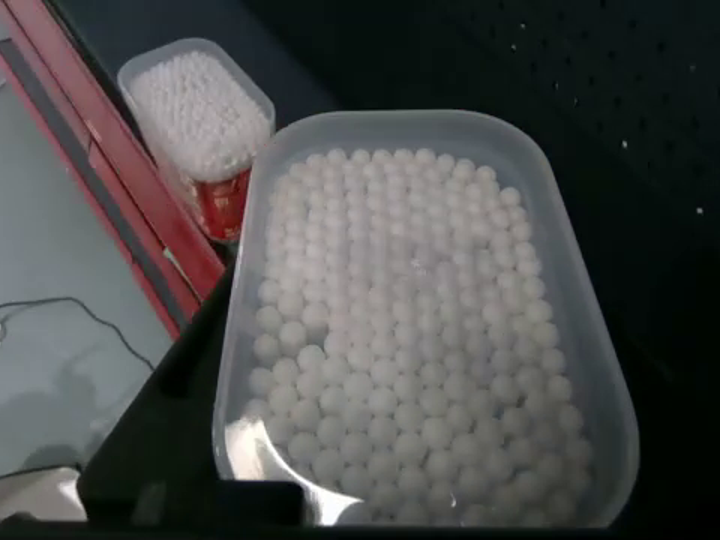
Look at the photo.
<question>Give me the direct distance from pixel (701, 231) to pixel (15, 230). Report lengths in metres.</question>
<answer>The distance is about 1.480 m.</answer>
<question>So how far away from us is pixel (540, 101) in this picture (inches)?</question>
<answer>That's 16.1 in.</answer>
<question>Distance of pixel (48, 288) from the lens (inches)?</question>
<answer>Depth: 48.0 in.</answer>
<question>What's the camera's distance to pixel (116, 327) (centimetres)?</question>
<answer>119.3 cm or so.</answer>
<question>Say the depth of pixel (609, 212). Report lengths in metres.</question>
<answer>It's roughly 0.354 m from the lens.</answer>
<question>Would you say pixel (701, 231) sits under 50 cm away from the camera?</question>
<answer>yes</answer>
